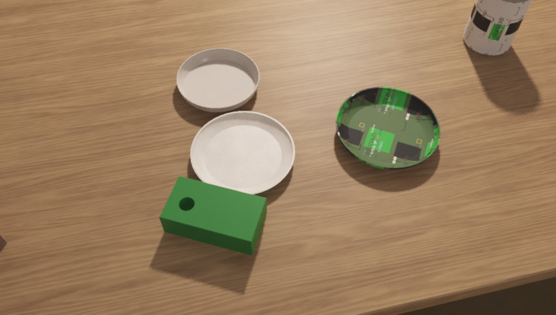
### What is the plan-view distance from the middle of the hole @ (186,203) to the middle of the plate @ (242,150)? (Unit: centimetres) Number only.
11.4

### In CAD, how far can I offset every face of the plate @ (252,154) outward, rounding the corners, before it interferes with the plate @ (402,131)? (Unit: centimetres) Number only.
6.1

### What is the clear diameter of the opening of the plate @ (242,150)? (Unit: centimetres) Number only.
13.4

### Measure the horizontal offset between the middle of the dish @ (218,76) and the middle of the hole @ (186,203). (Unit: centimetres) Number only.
22.7

